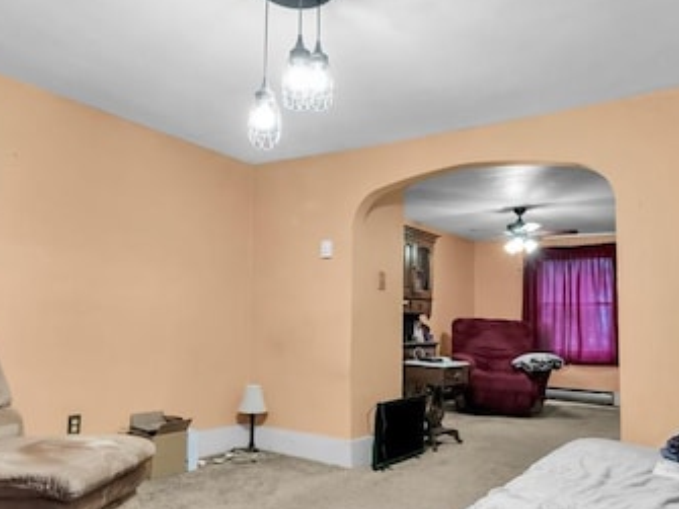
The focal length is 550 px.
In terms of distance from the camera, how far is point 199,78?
296 cm

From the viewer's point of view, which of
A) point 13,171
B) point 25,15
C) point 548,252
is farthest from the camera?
point 548,252

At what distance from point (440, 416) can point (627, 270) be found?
2491 millimetres

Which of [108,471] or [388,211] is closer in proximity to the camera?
[108,471]

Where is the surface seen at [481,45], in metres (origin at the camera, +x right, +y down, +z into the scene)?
(0.65, -0.95, 2.61)

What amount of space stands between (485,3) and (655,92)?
1.41 m

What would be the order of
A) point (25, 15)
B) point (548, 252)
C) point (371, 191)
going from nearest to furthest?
point (25, 15), point (371, 191), point (548, 252)

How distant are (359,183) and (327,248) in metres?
0.53

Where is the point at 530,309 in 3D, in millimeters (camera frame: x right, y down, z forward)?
(2737, 811, 7987)

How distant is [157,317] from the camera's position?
3719 mm

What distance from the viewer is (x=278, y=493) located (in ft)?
10.2

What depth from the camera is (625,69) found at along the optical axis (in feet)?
9.34

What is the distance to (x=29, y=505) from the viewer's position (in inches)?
64.2

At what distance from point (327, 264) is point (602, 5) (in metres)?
2.43

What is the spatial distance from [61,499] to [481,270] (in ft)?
25.0

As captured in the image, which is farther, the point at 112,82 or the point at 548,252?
the point at 548,252

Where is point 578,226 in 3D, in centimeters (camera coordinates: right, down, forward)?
(307, -34, 721)

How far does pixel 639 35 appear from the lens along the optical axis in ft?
8.26

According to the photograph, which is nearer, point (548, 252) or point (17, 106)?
point (17, 106)

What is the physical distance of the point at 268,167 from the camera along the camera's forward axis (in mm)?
4539

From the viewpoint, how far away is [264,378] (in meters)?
4.33

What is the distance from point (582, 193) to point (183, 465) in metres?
4.39

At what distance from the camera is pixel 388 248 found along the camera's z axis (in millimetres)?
4557
